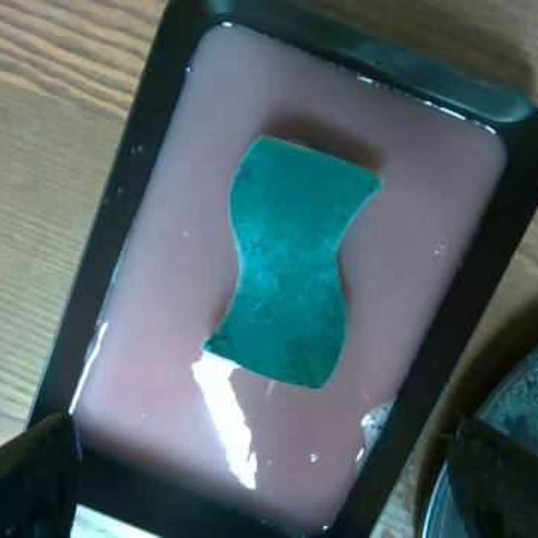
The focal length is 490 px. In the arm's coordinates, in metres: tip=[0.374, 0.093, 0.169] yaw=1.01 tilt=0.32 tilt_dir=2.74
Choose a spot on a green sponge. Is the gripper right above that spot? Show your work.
Green sponge: pixel (293, 262)
Where the gripper would land: (279, 296)
Error right in the picture ≈ 0.007 m
Error up in the picture ≈ 0.017 m
Picture right, in the arm's axes = (cos(yaw), sin(yaw)) = (cos(1.01), sin(1.01)) = (0.532, 0.847)
Picture up, in the arm's axes = (-sin(yaw), cos(yaw)) = (-0.847, 0.532)
Move = error right × picture right + error up × picture up = 0.007 × (0.532, 0.847) + 0.017 × (-0.847, 0.532) = (-0.011, 0.015) m
Goal = tip + move = (0.374, 0.093) + (-0.011, 0.015) = (0.363, 0.108) m
Length of the move = √((-0.011)² + 0.015²) = 0.019 m
Lined up (within 0.02 m)? 0.019 < 0.02, so yes
